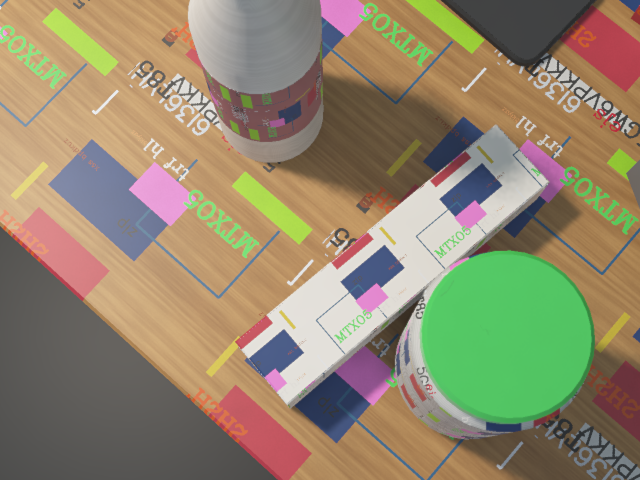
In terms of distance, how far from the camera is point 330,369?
55.6 cm

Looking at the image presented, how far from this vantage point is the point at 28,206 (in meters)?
0.609

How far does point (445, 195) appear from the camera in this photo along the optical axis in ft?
1.861

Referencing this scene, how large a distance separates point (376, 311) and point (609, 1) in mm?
238

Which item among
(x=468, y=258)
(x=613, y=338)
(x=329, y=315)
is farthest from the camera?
(x=613, y=338)

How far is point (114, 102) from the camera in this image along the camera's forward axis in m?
0.621

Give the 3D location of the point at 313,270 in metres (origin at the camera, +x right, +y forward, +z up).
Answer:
(-0.004, 0.600, -0.017)

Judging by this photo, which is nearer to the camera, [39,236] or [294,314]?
[294,314]

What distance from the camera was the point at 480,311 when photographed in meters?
0.449

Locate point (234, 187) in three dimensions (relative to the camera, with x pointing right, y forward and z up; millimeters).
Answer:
(-48, 610, 30)

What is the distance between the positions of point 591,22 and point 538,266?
233mm

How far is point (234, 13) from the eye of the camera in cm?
44.5

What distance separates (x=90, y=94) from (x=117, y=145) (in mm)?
35

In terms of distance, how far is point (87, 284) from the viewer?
0.599m

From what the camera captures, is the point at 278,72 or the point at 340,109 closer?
the point at 278,72

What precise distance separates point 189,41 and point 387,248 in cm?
17.7

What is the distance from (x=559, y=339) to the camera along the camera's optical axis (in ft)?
1.465
